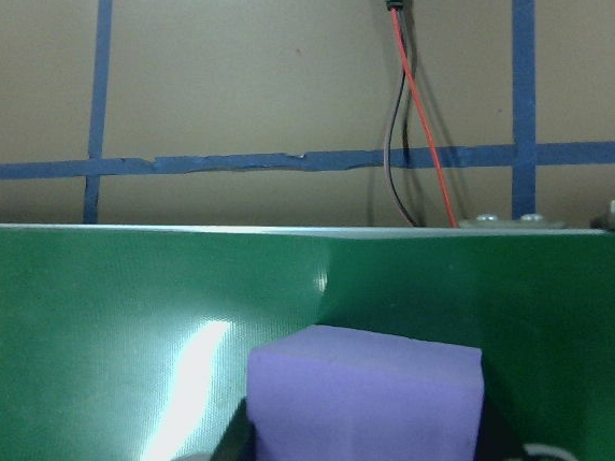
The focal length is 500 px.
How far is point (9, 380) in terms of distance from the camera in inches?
8.50

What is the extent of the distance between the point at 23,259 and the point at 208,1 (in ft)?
0.548

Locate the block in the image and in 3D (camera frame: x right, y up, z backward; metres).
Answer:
(365,409), at (0.015, -0.046, -0.125)

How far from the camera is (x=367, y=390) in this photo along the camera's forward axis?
0.124m

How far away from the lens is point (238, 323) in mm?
185

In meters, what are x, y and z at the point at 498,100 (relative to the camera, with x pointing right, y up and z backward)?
(0.088, 0.060, -0.227)

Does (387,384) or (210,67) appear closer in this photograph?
(387,384)

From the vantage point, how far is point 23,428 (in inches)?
8.33

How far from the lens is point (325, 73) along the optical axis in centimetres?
25.5

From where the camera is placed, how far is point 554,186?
216mm

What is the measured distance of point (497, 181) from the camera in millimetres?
224

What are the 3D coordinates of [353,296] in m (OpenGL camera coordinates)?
(0.016, -0.023, -0.171)

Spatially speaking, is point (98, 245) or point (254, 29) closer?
point (98, 245)

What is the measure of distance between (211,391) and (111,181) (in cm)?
15.9

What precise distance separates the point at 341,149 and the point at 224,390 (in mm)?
128

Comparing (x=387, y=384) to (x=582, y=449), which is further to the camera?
(x=582, y=449)

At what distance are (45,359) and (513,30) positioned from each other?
0.826ft

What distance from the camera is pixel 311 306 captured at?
176 millimetres
